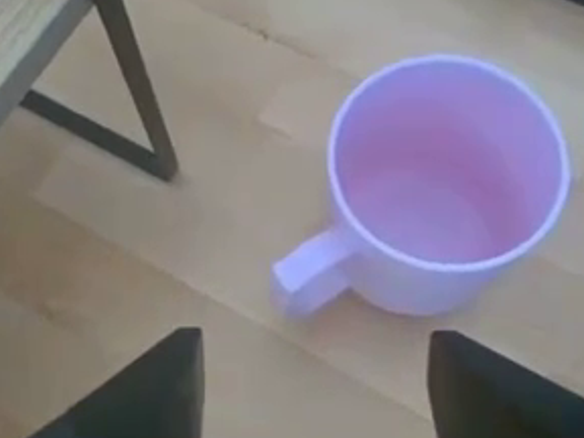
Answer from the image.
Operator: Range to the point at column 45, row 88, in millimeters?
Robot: Roughly 376 mm
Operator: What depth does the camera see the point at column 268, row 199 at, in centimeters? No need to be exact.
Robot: Roughly 35 cm
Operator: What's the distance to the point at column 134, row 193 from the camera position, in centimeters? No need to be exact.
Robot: Roughly 35 cm
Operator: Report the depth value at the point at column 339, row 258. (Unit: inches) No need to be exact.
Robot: Roughly 10 in
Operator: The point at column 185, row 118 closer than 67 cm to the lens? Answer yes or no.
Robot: Yes
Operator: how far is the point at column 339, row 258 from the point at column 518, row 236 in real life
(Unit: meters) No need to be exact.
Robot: Roughly 0.08 m
